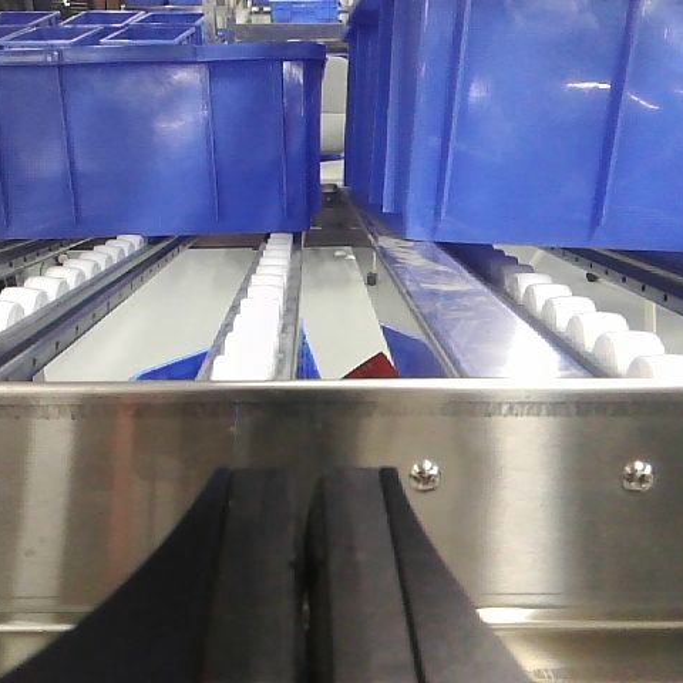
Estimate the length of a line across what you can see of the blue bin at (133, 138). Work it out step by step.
Real size ≈ 16.7 cm
Edge pixels: (132, 47), (136, 232)
Size in the image = √((136 − 132)² + (232 − 47)²) = 185 px
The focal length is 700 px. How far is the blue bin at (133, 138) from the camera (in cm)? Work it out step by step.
Distance from the camera = focal length × real size ÷ size in the image = 700 × 16.7 ÷ 185 = 63.2 cm
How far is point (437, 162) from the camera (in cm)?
45.9
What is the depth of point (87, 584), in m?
0.202
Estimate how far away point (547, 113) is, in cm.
44.0
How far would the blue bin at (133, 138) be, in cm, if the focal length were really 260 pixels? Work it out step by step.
Distance from the camera = focal length × real size ÷ size in the image = 260 × 16.7 ÷ 185 = 23.5 cm
